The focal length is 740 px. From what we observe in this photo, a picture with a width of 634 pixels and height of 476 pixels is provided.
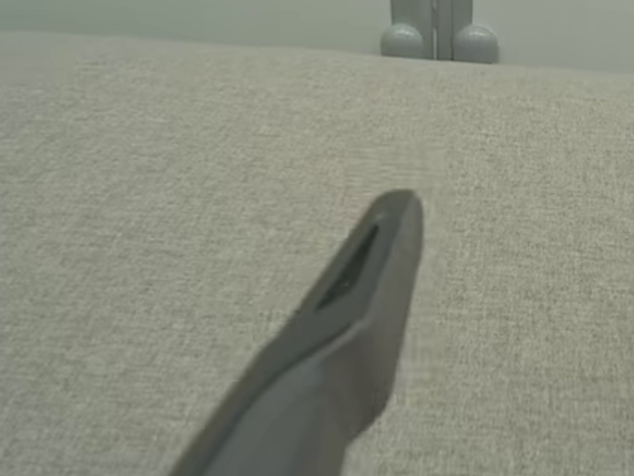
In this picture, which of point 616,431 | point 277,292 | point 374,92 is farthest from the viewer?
point 374,92

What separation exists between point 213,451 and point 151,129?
0.884ft

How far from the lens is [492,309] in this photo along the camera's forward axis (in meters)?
0.235

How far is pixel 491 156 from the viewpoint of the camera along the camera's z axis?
297mm

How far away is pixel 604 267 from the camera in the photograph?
242 mm

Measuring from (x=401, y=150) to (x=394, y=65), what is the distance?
0.335ft

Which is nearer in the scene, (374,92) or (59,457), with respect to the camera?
(59,457)

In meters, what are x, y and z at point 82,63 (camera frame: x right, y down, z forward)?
(-0.110, -0.085, 0.394)

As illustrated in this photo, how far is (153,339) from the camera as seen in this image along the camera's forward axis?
242 mm

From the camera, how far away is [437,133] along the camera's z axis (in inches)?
12.32

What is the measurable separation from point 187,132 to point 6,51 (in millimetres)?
139

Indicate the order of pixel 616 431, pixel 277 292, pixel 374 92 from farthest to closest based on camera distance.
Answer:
pixel 374 92 > pixel 277 292 > pixel 616 431

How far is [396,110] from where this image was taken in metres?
0.335

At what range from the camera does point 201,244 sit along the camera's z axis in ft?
0.885

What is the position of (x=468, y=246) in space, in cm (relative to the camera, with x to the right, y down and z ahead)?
(5.1, 0.4, 25.6)

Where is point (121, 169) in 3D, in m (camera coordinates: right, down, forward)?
(-0.071, -0.027, 0.308)

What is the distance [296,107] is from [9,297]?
0.446ft

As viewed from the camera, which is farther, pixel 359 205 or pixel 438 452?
pixel 359 205

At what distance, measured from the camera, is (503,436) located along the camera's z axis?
20.2cm

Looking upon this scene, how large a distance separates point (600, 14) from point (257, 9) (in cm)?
31.0

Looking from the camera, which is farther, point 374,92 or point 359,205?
point 374,92

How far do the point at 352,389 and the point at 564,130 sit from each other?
0.839 feet

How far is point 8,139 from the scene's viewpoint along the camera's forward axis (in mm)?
330
